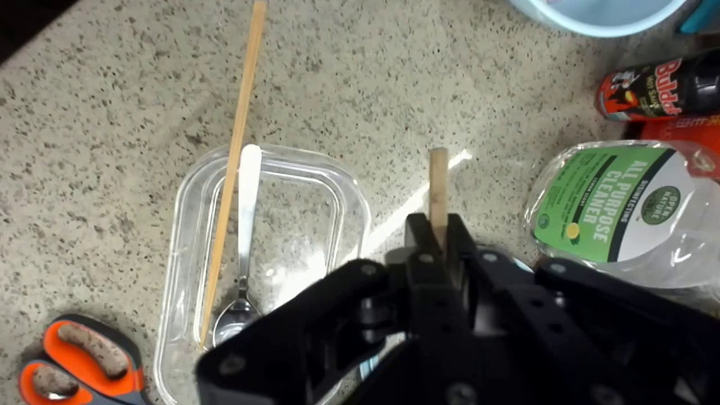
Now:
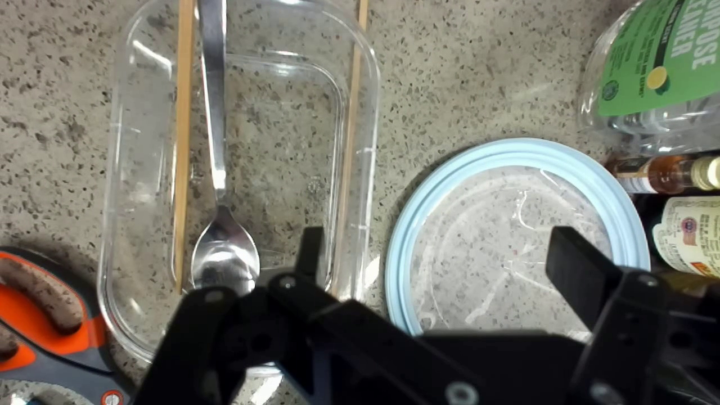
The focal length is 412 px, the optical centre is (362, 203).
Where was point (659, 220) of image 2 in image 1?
hidden
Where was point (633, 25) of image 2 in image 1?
[567, 173]
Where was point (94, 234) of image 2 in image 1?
[138, 304]
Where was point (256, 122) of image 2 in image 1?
[270, 223]
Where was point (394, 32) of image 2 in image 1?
[385, 155]
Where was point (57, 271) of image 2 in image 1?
[108, 333]
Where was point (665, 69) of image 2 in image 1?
[578, 227]
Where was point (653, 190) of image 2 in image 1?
hidden
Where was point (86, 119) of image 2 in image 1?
[135, 216]
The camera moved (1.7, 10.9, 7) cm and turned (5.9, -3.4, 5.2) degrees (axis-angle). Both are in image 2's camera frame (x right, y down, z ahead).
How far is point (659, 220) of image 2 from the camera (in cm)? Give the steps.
In image 1: hidden, so can't triangulate
Depth ≈ 28.0 cm
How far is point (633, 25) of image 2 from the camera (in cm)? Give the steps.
In image 1: (567, 173)
Lens distortion: small
With the camera's turn undone = (567, 173) rotated by (-5.9, 3.4, -5.2) degrees = (596, 195)
Parallax in y = 195 - 25 = 170 px
Pixels from centre = 195 - 203 = -8 px
Depth = (focal length * move down - pixels from centre * move ahead) / parallax = (412 * 10.9 - (-8) * 7) / 170 = (4490.8 - (-56)) / 170 = 4546.8 / 170 = 26.7 cm
